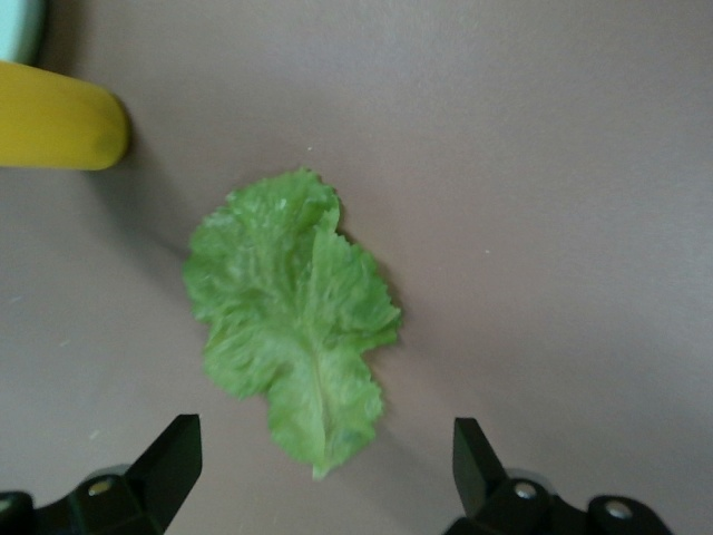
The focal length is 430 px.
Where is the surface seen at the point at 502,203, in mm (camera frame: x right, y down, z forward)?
(67, -31, 200)

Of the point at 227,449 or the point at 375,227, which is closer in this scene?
the point at 375,227

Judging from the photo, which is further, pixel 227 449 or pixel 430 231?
pixel 227 449

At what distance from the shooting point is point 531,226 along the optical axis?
0.199 metres

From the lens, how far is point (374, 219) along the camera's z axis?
21.7 centimetres

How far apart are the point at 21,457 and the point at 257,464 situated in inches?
7.80

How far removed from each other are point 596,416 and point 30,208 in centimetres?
34.8

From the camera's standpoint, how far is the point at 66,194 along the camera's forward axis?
261 millimetres

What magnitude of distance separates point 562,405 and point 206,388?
20.1cm

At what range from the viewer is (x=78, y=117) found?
0.207 metres

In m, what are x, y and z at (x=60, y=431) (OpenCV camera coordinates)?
(-0.212, 0.115, 0.303)

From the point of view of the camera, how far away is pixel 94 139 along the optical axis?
8.63 inches

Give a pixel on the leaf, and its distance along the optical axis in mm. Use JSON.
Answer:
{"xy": [290, 312], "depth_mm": 224}

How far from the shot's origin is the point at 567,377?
208mm

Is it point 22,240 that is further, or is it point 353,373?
point 22,240

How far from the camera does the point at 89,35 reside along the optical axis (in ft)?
0.770

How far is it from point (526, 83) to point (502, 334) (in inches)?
4.59

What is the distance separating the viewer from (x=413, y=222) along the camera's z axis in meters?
0.212
